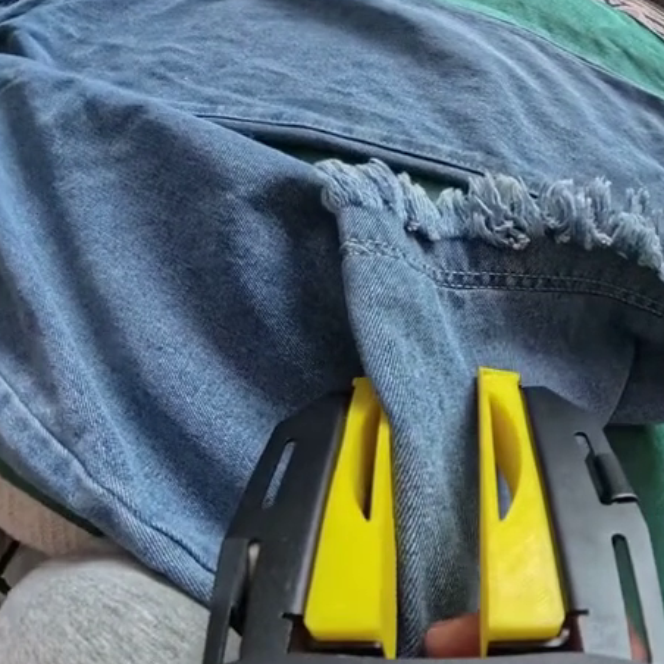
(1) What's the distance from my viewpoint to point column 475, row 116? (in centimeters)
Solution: Depth: 40.6 centimeters.
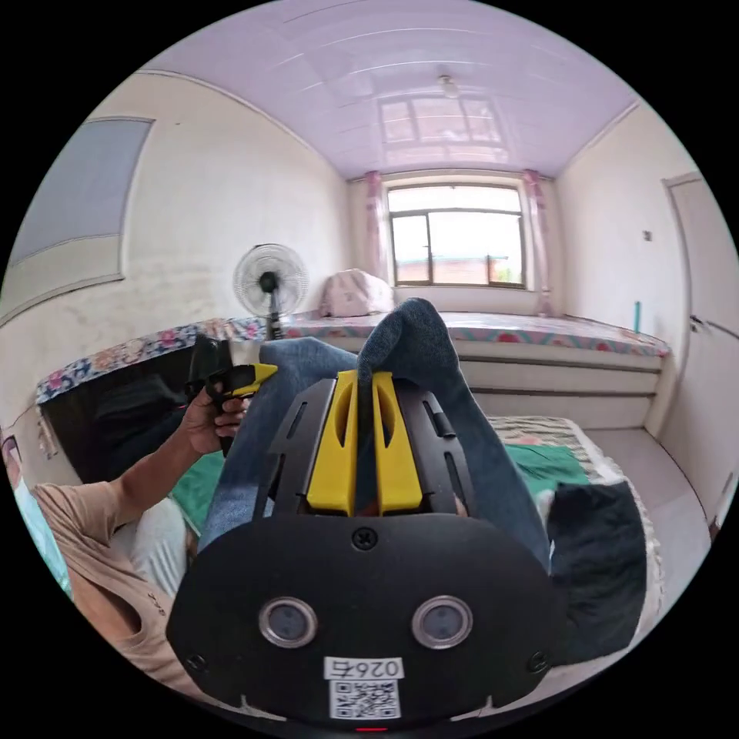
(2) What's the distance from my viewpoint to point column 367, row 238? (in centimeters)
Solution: Depth: 433.0 centimeters.
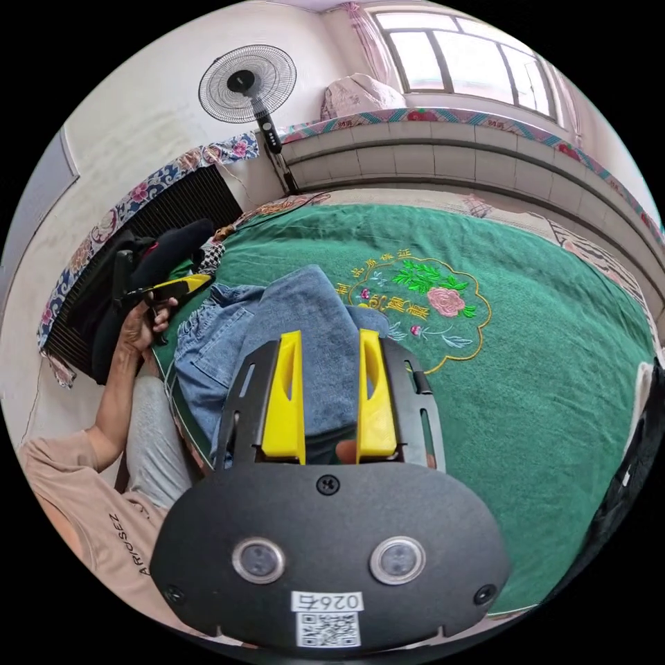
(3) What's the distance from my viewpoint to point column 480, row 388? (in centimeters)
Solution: Depth: 29.7 centimeters.
